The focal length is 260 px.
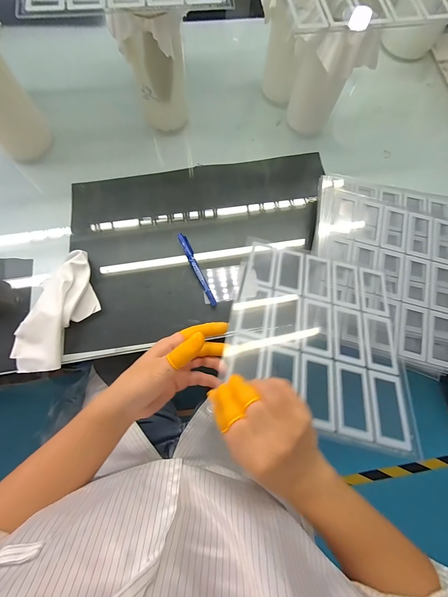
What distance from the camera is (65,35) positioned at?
0.44 m

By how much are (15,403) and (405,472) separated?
186.9 centimetres

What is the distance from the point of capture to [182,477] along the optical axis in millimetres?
264

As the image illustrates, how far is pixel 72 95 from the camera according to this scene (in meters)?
0.51

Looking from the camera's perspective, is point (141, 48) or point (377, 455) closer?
point (141, 48)

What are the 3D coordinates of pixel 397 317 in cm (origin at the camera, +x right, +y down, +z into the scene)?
(26.5, 2.9, 39.1)

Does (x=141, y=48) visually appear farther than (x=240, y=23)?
No

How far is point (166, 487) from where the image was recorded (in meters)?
0.25

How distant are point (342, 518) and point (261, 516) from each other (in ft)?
0.27

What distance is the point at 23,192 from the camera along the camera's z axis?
1208mm

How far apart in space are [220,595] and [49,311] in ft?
1.26

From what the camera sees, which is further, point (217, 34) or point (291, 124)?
point (217, 34)

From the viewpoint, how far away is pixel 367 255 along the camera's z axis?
42.0 cm

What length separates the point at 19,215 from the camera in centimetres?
122.9

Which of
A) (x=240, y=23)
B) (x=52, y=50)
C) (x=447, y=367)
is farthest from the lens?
(x=240, y=23)

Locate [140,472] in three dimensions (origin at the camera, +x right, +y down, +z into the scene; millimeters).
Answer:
(-86, 178, 263)

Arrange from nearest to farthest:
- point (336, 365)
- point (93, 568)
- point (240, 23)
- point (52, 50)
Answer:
point (93, 568)
point (336, 365)
point (52, 50)
point (240, 23)

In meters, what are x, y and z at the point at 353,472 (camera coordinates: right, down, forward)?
(0.565, 0.762, 1.118)

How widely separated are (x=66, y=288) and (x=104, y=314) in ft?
0.23

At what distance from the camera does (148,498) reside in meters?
0.24

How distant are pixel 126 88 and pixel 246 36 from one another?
18.64 inches

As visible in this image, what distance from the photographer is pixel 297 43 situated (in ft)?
1.40

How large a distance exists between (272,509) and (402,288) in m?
0.36
